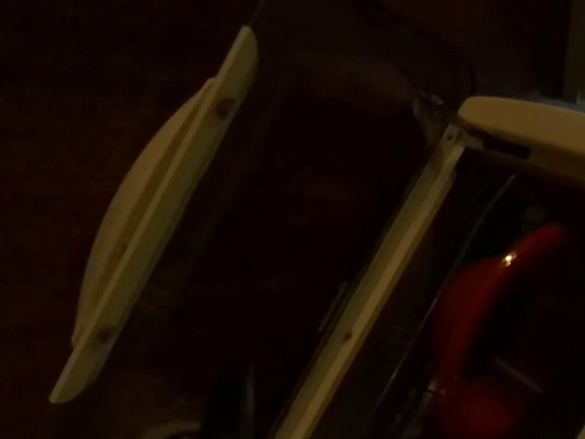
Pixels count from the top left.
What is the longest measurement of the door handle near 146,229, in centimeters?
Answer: 20.2
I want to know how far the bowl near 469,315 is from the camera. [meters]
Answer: 0.357
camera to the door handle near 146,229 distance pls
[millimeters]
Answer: 301
